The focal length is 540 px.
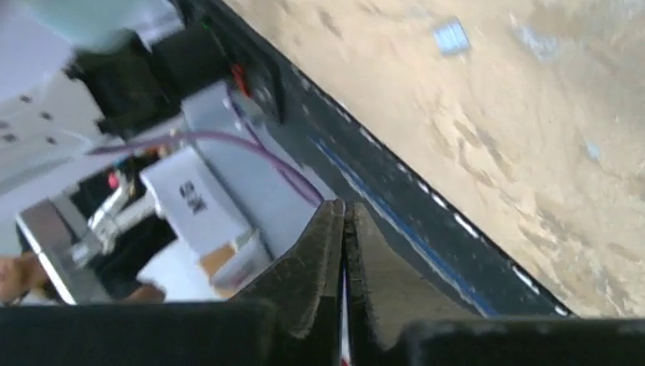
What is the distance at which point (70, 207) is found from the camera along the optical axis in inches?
49.39

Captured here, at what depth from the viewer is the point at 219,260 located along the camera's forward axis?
886 millimetres

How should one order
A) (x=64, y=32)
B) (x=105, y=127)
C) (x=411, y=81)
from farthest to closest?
(x=105, y=127), (x=411, y=81), (x=64, y=32)

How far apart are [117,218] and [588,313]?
1.57m

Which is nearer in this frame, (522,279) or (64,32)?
(64,32)

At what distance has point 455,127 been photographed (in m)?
0.28

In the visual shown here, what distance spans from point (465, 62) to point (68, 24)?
0.572 feet

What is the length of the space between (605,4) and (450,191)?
166 mm

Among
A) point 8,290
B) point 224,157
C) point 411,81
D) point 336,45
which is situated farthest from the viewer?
point 8,290

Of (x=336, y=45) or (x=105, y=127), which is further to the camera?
(x=105, y=127)

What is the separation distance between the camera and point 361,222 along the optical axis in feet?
0.40

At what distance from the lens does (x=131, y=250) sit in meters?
1.73

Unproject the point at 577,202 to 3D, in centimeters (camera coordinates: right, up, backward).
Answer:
(11.0, -0.8, -22.9)

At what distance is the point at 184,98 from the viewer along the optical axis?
493 millimetres

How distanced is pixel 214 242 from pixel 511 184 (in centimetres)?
67.1

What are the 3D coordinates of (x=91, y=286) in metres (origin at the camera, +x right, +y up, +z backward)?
(-0.543, -0.243, -1.314)

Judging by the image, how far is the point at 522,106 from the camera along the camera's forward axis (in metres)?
0.23

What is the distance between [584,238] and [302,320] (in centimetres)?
20.6

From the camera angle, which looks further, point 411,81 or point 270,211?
point 270,211

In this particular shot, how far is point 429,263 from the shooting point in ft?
1.26

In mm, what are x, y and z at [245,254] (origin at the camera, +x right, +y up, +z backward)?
(-125, -116, -904)

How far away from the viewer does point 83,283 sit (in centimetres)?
129.7

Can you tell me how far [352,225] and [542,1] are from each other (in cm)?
12.3
